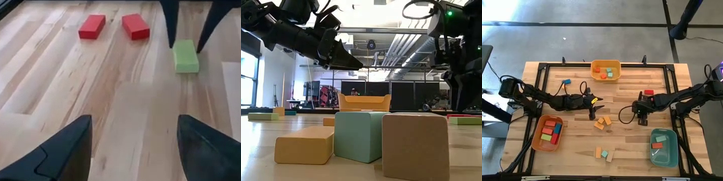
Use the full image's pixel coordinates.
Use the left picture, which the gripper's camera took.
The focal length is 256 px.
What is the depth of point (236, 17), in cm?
43.4
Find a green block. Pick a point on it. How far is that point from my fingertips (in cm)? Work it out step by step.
Where the fingertips would meet: at (138, 128), depth ≈ 11.0 cm
Green block: at (185, 56), depth ≈ 34.1 cm
Ahead = object depth − fingertip depth = 34.1 − 11.0 = 23.1 cm
Right of the fingertips ≈ 8.5 cm
Down from the fingertips ≈ -5.5 cm
Straight-line distance = √(ahead² + right² + down²) = √(23.1² + 8.5² + (-5.5)²) = 25.2 cm
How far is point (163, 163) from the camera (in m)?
0.237
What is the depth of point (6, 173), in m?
0.060
